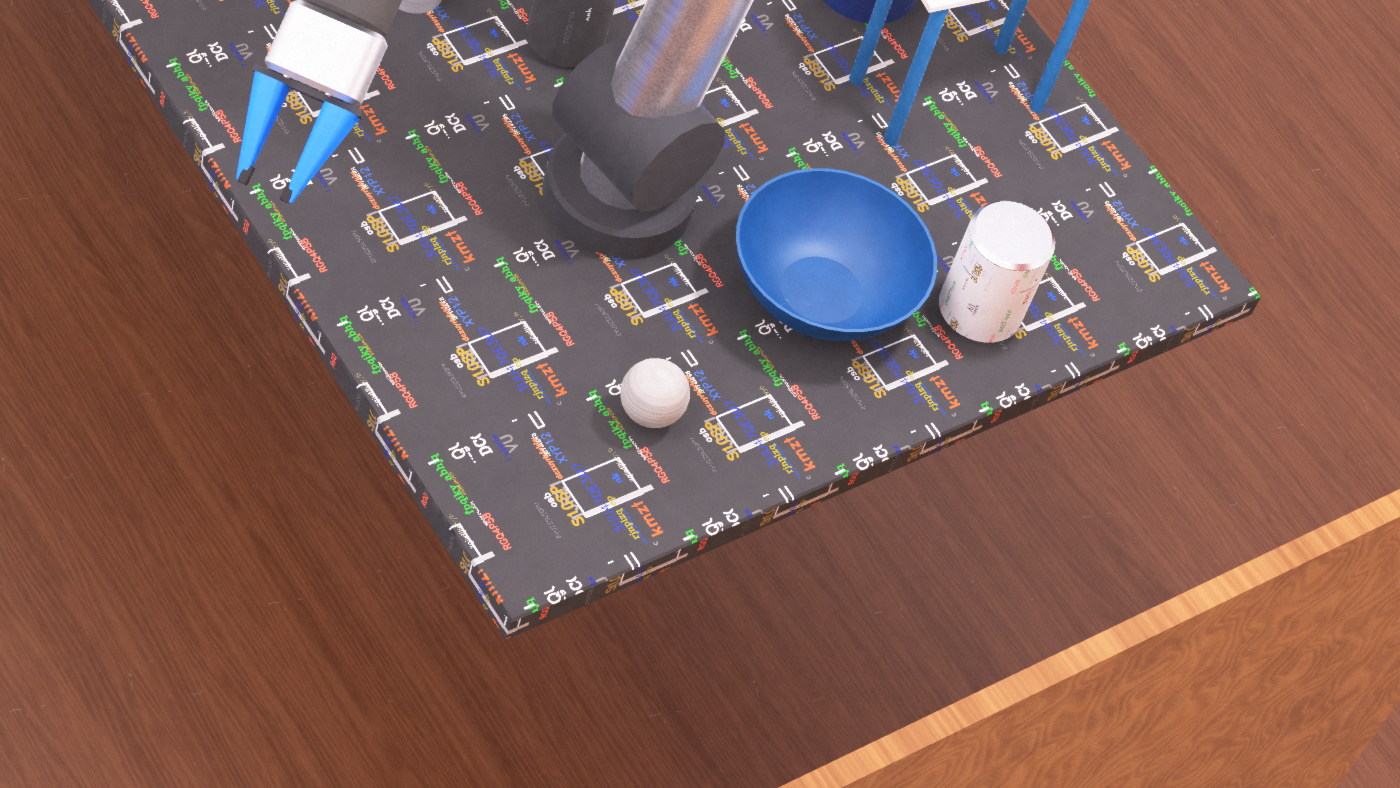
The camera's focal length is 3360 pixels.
The depth of the ball at (655, 393) is 8.9ft.
The can at (996, 271) and pixel (651, 703) differ in depth, and the closer of them is the can at (996, 271).
The z-distance from the camera to pixel (829, 263) is 9.4ft.
The z-distance from the camera to the bowl at (835, 254) is 9.5ft.
In camera coordinates, pixel (410, 156) has a depth of 9.4ft.
Compared with pixel (367, 336), pixel (125, 421) is farther from the lens by 2.2ft.
From the look of it, pixel (557, 201) is 9.3ft from the camera.
Between the ball at (655, 393) and pixel (829, 263), the distance is 0.8ft.
